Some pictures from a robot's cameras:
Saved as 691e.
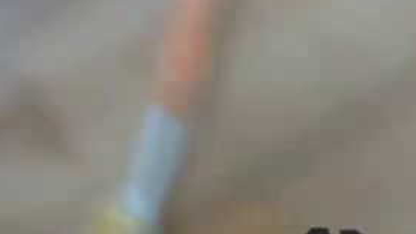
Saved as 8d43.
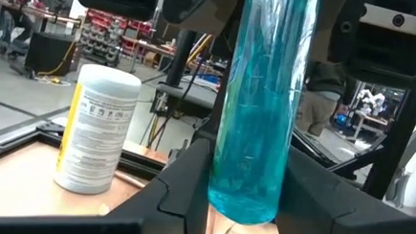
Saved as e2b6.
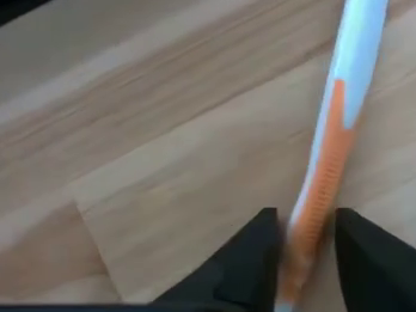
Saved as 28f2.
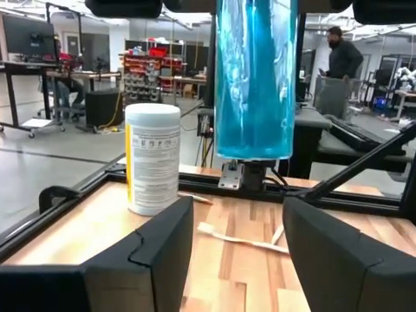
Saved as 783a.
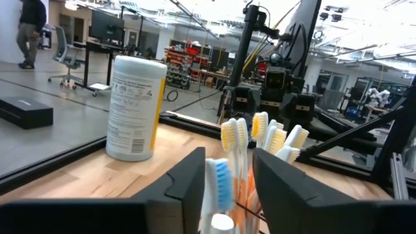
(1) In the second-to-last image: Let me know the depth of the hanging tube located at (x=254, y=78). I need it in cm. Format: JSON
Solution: {"estimate_cm": 6.7}
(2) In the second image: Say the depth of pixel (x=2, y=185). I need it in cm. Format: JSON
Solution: {"estimate_cm": 47.6}
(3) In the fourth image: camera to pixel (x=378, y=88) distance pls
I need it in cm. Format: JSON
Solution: {"estimate_cm": 416.8}
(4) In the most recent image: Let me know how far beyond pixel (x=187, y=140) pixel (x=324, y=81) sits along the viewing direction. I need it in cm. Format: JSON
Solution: {"estimate_cm": 415.2}
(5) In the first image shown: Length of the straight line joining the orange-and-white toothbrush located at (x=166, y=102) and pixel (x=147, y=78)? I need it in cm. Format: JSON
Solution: {"estimate_cm": 1.1}
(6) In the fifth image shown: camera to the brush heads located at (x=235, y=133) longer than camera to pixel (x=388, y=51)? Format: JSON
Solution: {"estimate": false}
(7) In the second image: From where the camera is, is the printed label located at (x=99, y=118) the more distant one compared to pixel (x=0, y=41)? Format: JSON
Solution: {"estimate": false}
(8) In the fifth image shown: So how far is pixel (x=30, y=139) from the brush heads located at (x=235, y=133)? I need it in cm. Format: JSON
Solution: {"estimate_cm": 256.1}
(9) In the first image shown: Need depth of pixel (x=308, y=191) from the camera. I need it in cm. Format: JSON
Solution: {"estimate_cm": 15.2}
